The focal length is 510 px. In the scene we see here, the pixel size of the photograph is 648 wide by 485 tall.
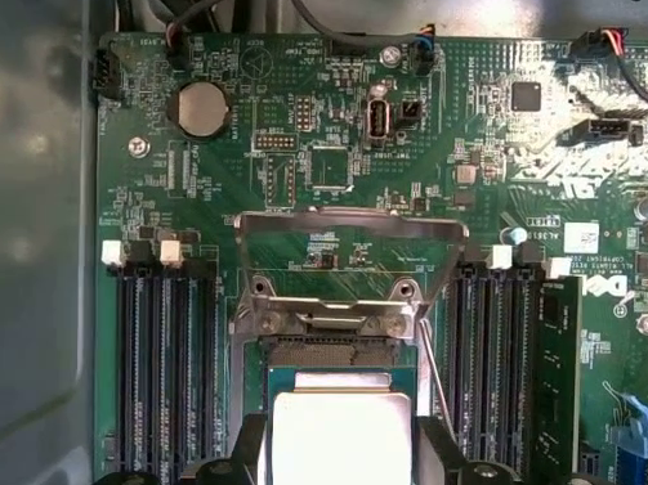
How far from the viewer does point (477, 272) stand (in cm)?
18.2

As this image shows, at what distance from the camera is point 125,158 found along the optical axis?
192mm

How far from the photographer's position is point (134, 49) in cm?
19.4

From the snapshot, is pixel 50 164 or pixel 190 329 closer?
pixel 50 164

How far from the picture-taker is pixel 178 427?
7.37 inches

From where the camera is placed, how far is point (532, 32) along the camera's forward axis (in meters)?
0.212

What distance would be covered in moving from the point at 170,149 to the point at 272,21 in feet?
0.227

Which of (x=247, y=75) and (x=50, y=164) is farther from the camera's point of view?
(x=247, y=75)

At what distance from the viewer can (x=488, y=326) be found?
0.190 m

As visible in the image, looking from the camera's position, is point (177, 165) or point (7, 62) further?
point (177, 165)

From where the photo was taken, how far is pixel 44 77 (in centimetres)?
15.8

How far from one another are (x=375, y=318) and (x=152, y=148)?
0.348ft

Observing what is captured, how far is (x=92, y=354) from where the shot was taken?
0.187m

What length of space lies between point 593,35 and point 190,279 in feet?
0.558

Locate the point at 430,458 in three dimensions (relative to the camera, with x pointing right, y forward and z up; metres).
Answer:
(0.026, 0.122, -0.053)

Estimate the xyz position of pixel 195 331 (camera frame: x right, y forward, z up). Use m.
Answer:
(-0.049, 0.189, -0.034)

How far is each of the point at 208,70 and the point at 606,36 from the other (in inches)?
5.60

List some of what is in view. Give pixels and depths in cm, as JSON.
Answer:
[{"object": "green motherboard", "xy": [317, 149], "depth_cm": 19.5}, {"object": "open socket", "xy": [330, 351], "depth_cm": 18.5}, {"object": "cpu", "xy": [343, 461], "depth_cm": 13.4}]
